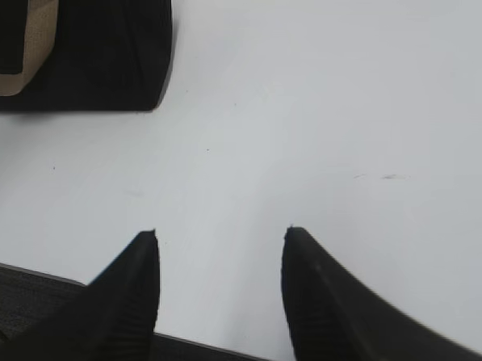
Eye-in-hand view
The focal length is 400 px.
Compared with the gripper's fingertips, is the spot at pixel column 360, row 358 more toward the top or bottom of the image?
The spot at pixel column 360, row 358 is closer to the bottom edge than the gripper's fingertips.

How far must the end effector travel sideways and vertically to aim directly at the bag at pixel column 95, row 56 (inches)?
The alignment correction needed for the bag at pixel column 95, row 56 in the tool frame is 4.4 inches to the left and 0.9 inches up.

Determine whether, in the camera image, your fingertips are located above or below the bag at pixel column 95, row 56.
The fingertips appear below the bag at pixel column 95, row 56 in the camera image.

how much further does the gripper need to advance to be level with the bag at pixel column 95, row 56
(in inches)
Only counting the approach direction, the bag at pixel column 95, row 56 is forward of the fingertip plane by 11.4 inches.

